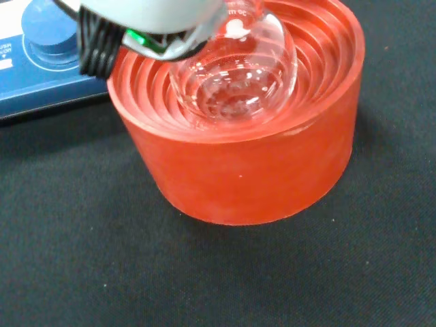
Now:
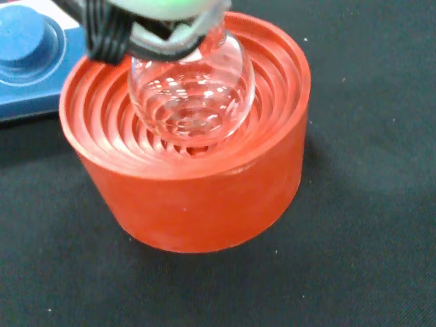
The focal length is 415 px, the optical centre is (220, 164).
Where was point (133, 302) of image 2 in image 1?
[189, 275]
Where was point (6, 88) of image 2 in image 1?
[47, 73]
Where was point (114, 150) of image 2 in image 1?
[164, 122]
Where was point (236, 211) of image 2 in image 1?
[292, 177]
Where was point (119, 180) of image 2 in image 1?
[173, 147]
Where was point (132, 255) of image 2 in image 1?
[184, 230]
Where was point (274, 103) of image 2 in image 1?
[325, 64]
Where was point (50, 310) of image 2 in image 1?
[105, 285]
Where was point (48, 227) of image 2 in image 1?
[97, 207]
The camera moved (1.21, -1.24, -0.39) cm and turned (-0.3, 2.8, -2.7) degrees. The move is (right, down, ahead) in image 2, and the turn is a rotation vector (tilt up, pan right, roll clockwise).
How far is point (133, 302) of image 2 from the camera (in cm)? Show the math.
In image 1: (189, 275)
Lens distortion: small
Corrected for the turn = (189, 275) rotated by (0.3, -2.8, 2.7) degrees = (163, 271)
Disparity in y = 271 - 302 = -31 px
Pixels from centre = 271 - 164 = 107 px
Depth = (focal length × move down - pixels from centre × move ahead) / disparity = (415 × (-1.24) - 107 × (-0.39)) / (-31) = (-514.6 - (-41.73)) / (-31) = -472.87 / (-31) = 15.3 cm
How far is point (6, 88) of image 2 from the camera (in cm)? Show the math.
In image 1: (47, 73)
Lens distortion: small
Corrected for the turn = (47, 73) rotated by (0.3, -2.8, 2.7) degrees = (27, 60)
Disparity in y = 60 - 88 = -28 px
Pixels from centre = 60 - 164 = -104 px
Depth = (focal length × move down - pixels from centre × move ahead) / disparity = (415 × (-1.24) - (-104) × (-0.39)) / (-28) = (-514.6 - 40.56) / (-28) = -555.16 / (-28) = 19.8 cm
